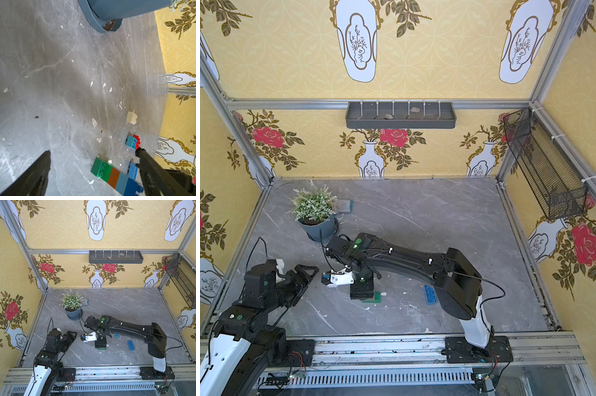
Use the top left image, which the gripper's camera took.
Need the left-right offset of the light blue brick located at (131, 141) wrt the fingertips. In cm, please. 12.4 centimetres to the right
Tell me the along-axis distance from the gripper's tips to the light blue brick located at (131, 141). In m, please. 0.193 metres
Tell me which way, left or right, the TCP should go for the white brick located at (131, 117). right
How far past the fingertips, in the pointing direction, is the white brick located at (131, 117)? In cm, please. 21.9 centimetres
